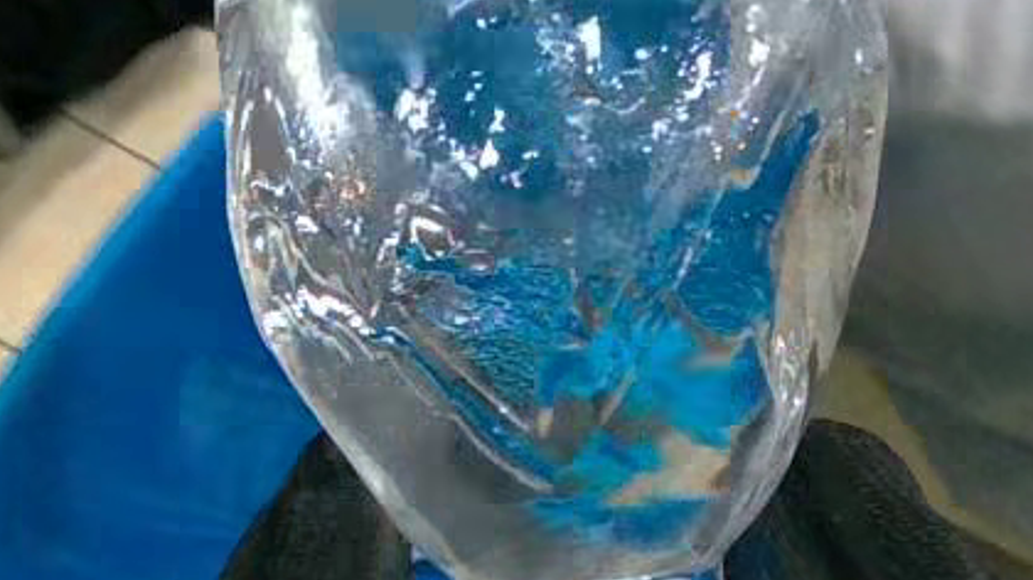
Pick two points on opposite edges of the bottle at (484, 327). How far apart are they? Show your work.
True size ≈ 4.7 cm
Edges: (265, 343), (847, 301)
Size in pixels = √((847 − 265)² + (343 − 301)²) = 584 px
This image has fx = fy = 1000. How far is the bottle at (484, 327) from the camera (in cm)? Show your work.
Distance = focal length × true size / size in pixels = 1000 × 4.7 / 584 = 8.0 cm
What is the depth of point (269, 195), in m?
0.080
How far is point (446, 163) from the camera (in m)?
0.074
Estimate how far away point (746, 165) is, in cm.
7.4
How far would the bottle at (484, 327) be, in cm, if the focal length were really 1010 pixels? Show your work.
Distance = focal length × true size / size in pixels = 1010 × 4.7 / 584 = 8.1 cm
